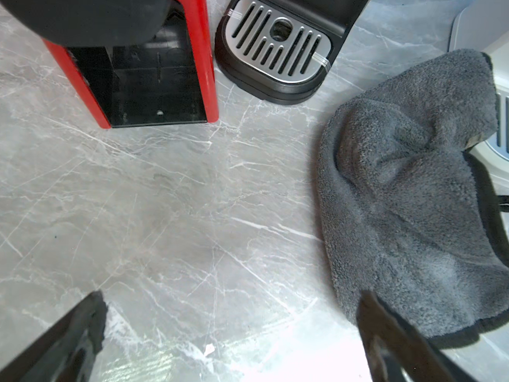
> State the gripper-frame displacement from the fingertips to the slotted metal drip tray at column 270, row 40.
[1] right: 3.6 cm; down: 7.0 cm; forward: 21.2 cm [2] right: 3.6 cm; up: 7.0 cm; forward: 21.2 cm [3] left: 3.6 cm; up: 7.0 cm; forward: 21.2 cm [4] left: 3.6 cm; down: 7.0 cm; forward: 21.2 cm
2
